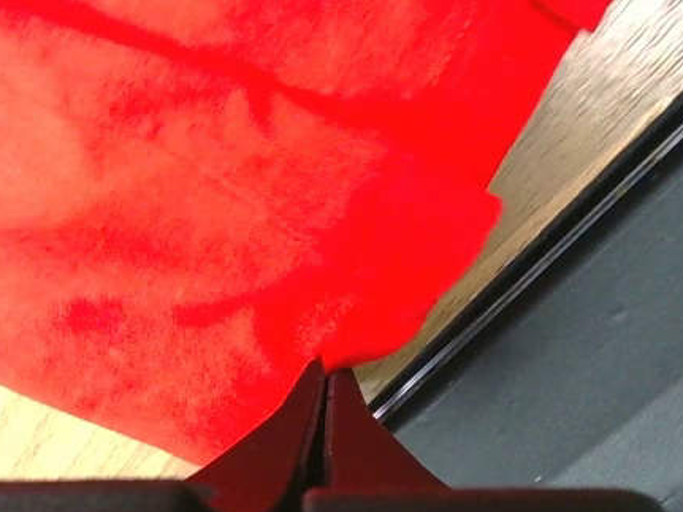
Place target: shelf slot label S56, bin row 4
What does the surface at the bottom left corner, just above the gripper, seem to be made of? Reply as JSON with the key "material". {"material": "wood or wood-look laminate"}
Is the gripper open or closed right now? The gripper looks closed, with its finger tips together or nearly so.
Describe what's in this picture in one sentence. A bright red cloth lies over a light wood-look surface next to a black edge and a dark grey area, with dark gripper fingers at the bottom of the view.
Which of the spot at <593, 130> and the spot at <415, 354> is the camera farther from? spot at <415, 354>
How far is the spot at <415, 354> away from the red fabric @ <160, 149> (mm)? 75
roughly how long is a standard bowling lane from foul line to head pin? About 18.3 m (60 ft)
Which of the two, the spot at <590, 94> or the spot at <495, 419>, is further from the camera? spot at <495, 419>
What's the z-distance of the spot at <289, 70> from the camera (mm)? 128
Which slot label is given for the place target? The slot label is S56.
